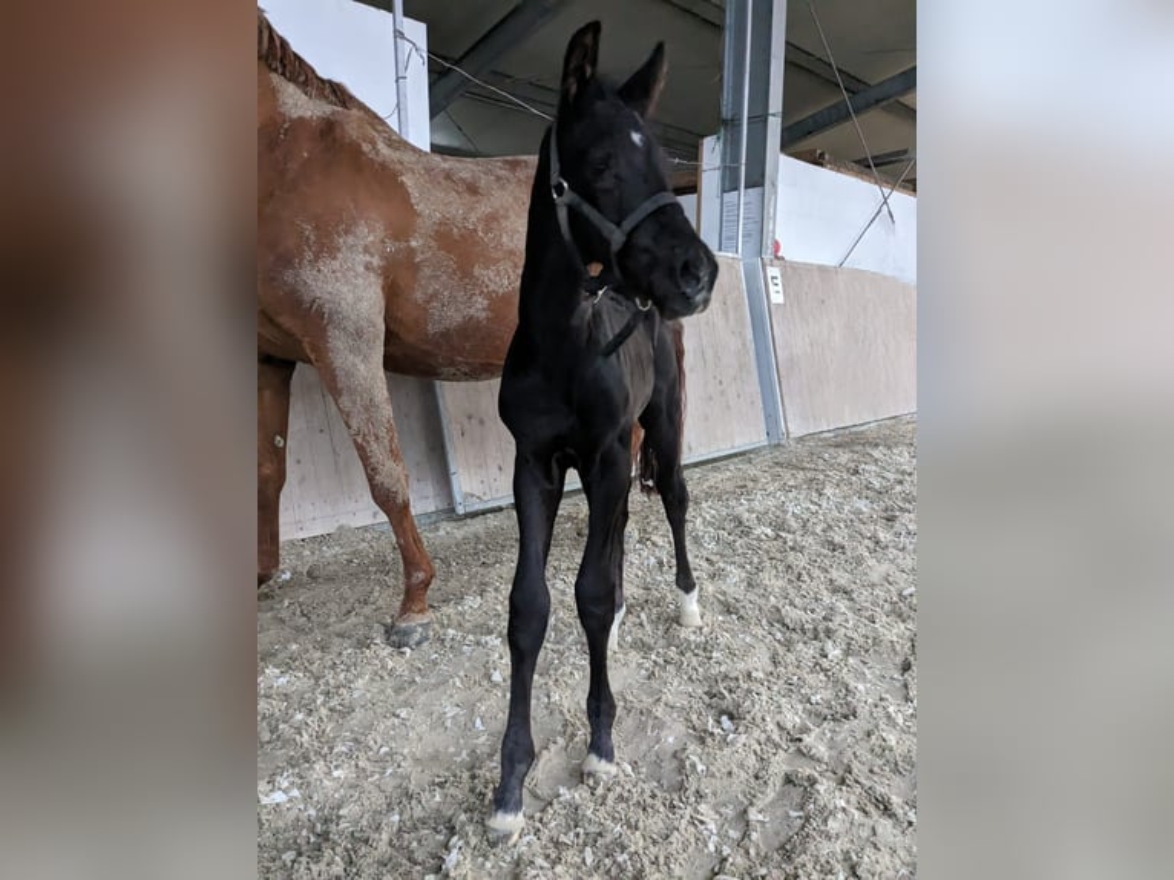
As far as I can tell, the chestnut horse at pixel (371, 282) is 2.11m from the camera.
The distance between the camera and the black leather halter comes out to 1.30m.
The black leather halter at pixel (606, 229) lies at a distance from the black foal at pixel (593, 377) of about 0.26m.
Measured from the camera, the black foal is 1.41m away.
